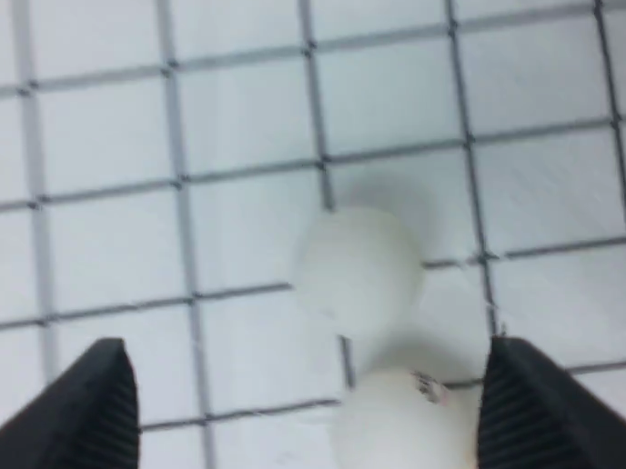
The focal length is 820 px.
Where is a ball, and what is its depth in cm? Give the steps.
Position in the image: (358, 262)
Edges: (311, 229), (408, 310)
Apparent span = √((408 - 311)² + (310 - 229)²) = 126 px
True span ≈ 3.9 cm
Distance = focal length × true span / apparent span = 820 × 3.9 / 126 = 25.4 cm
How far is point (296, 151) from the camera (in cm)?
27.7
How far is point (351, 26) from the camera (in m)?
0.281
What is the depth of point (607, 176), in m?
0.272
